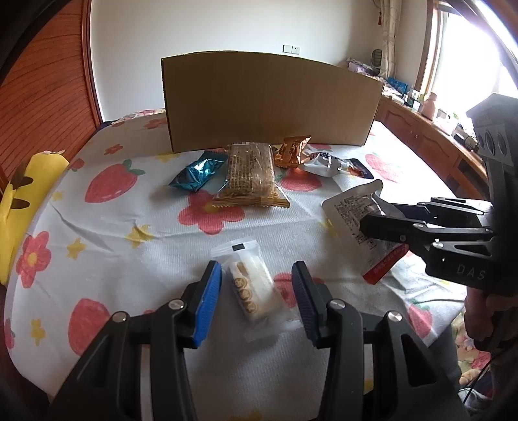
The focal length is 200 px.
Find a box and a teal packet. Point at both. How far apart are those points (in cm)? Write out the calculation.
Box: at (222, 98), depth: about 19.1 cm
Teal packet: at (191, 178), depth: about 16.9 cm
Offset across the image: about 9.9 cm
Depth offset = 19.1 - 16.9 = 2.2 cm
Distance = sqrt(offset across the image^2 + depth offset^2) = sqrt(9.9^2 + 2.2^2) = 10.1 cm
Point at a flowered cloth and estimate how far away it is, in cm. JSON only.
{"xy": [114, 239], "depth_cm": 13.5}
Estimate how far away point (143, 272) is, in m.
0.120
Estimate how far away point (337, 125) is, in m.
0.255
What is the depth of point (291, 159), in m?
0.214
